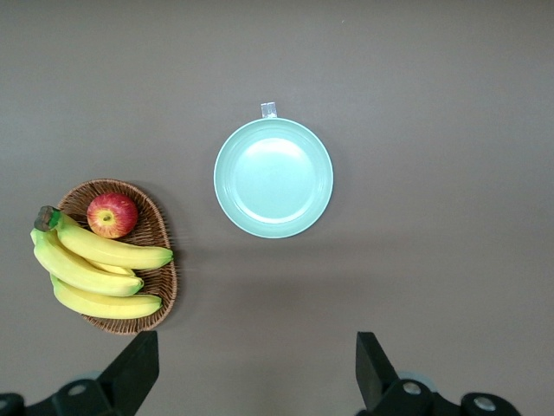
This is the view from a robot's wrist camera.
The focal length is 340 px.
- Is the surface at column 20, row 334 less than 36 centimeters away from where the picture was taken? True or false?
- false
- Compute the depth of the surface at column 504, row 173 in camera coordinates.
- Its depth is about 55.4 centimeters.
- So how far is the surface at column 20, row 334 from the surface at column 360, row 259?
- About 66.3 centimeters, straight-line.
- What's the z-distance of the surface at column 214, row 81 from the camera?
- Estimated at 56.1 centimeters.
